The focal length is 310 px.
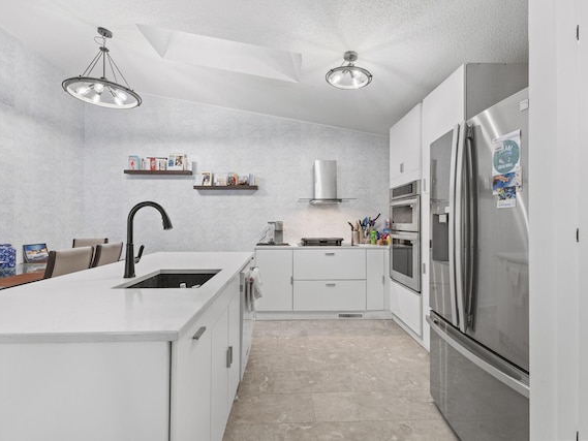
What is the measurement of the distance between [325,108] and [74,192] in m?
3.46

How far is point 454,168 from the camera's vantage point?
152cm

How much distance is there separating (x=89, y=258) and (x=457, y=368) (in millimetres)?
2676

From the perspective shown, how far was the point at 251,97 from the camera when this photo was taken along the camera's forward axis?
12.5 ft

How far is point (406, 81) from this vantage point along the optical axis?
2.77 m

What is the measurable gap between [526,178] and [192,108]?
4.20 m

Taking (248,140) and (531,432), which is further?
(248,140)

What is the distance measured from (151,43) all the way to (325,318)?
11.4 ft

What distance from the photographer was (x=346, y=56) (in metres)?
2.47

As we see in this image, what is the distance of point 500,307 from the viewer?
1.27 m

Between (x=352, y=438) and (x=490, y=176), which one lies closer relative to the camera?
(x=490, y=176)

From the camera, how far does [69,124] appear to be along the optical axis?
13.2 ft

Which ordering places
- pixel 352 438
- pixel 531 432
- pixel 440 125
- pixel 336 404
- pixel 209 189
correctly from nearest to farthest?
pixel 531 432
pixel 352 438
pixel 336 404
pixel 440 125
pixel 209 189

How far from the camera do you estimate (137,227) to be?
4321mm

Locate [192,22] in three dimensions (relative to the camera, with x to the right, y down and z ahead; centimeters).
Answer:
(-76, -150, 234)

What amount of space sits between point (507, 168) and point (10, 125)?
4293mm

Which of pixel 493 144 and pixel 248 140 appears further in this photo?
pixel 248 140

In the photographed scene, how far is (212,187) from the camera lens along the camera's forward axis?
4.21 meters

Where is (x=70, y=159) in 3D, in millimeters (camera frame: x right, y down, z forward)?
(-2925, -798, 4051)

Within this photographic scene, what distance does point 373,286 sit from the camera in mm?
3739

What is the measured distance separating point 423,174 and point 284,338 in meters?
2.09

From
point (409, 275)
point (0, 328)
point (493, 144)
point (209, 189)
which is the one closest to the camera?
point (0, 328)

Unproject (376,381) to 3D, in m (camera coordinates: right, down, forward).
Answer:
(0.60, 1.18, 2.27)
